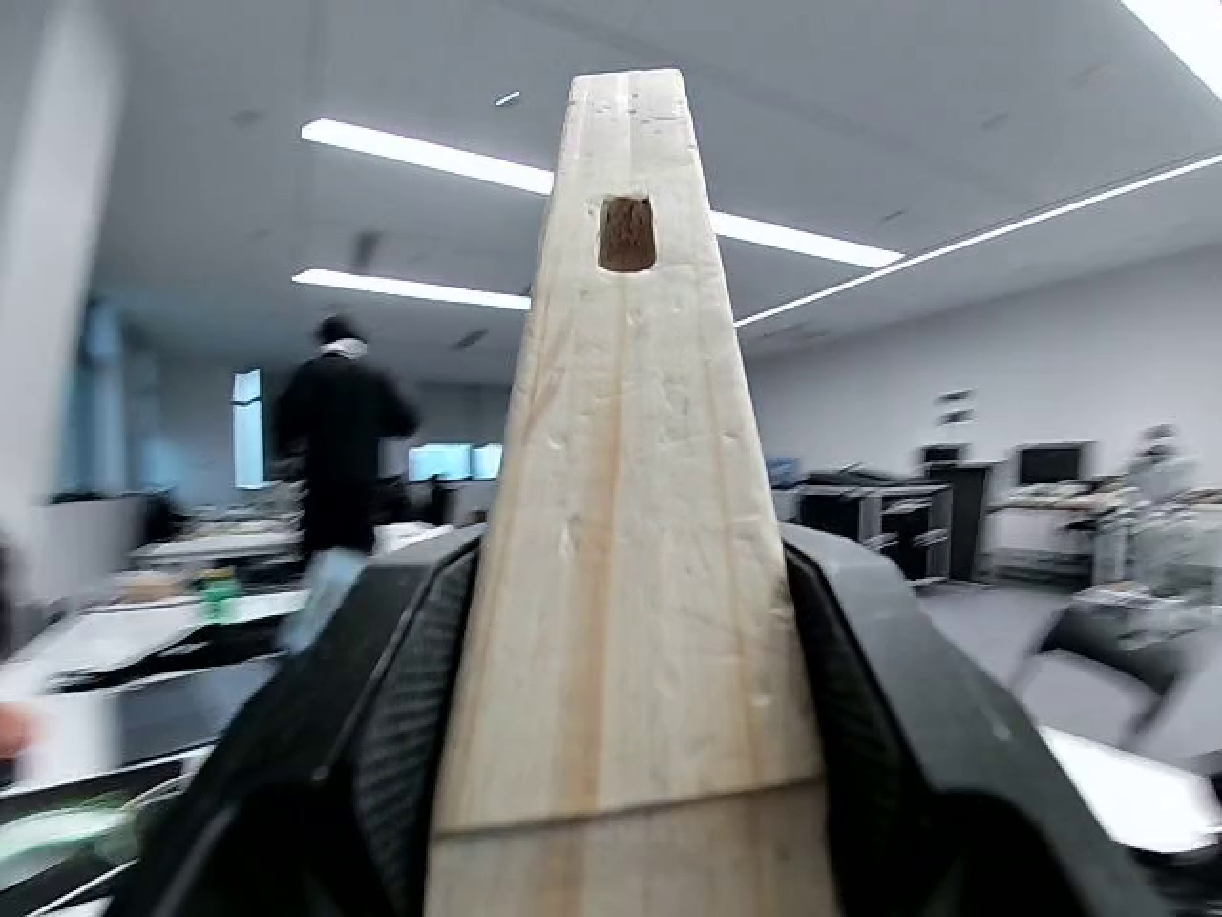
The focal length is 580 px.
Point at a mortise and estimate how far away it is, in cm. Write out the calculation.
Position in the image: (625, 228)
Edges: (600, 234), (652, 234)
Size in the image = 652 - 600 = 52 px
Real size ≈ 1.0 cm
Depth = focal length · real size / size in the image = 580 · 1.0 / 52 = 11.2 cm
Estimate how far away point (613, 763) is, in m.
0.065
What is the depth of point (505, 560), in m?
0.079
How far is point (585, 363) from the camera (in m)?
0.097
